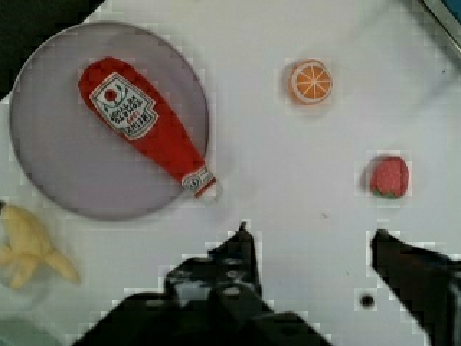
Depth to the white table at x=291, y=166, please. 556 mm, roughly.
Depth reading at the round mauve-grey plate? Maybe 542 mm.
Can I get the width of the ketchup? Maybe 60 mm.
Give me a length estimate for the ketchup. 205 mm, roughly.
Tell me how far it is between the white table and the round mauve-grey plate at x=52, y=173. I get 294 mm.
